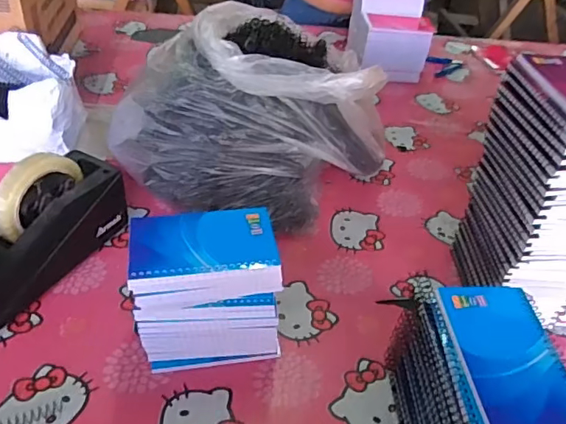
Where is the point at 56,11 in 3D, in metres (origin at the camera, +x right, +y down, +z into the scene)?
(-0.425, -0.380, 0.974)

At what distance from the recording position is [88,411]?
19.85 inches

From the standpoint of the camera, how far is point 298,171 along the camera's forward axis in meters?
0.71

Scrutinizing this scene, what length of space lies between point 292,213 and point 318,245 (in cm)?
5.5

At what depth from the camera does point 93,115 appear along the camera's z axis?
903 millimetres

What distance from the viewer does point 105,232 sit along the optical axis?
65.0 centimetres

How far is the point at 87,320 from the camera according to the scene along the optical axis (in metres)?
0.58

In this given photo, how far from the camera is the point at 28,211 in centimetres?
57.0

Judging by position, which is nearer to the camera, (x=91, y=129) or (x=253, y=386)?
(x=253, y=386)

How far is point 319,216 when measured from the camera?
2.398 ft

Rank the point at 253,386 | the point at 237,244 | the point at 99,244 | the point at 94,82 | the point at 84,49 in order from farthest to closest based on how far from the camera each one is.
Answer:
the point at 84,49 → the point at 94,82 → the point at 99,244 → the point at 253,386 → the point at 237,244

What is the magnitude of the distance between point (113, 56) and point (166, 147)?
53.4 centimetres

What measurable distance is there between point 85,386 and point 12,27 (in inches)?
23.73

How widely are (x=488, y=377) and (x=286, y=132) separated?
0.39m

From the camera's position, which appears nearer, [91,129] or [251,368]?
[251,368]

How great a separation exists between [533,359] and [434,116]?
0.68 meters

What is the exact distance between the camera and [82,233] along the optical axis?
24.49 inches

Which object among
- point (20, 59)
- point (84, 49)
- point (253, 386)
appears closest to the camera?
point (253, 386)

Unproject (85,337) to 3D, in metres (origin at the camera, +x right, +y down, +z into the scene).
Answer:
(-0.209, 0.132, 0.564)

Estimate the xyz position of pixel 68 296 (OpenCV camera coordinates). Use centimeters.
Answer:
(-24.3, 9.5, 60.4)

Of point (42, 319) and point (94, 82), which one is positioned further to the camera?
point (94, 82)

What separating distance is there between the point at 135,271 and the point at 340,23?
1.07 meters

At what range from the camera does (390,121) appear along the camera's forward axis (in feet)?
3.26
